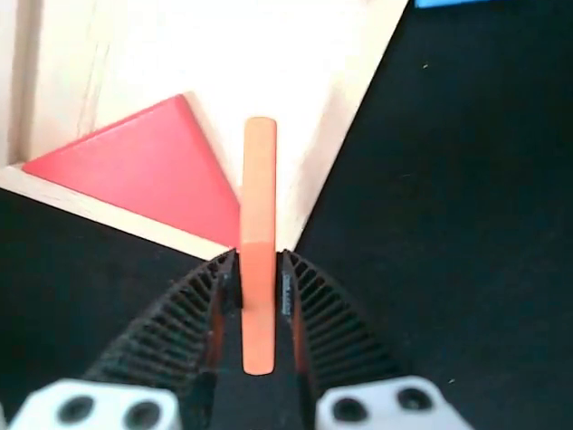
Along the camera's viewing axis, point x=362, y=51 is 13.3 cm out.
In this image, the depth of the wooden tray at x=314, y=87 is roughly 14.0 cm.
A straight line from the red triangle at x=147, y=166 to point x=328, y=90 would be 7.1 cm long.
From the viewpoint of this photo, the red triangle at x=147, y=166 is 15.0 cm away.
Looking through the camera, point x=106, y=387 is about 7.7 cm away.
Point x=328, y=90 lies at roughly 14.0 cm from the camera.
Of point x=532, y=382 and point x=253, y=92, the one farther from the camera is point x=532, y=382.
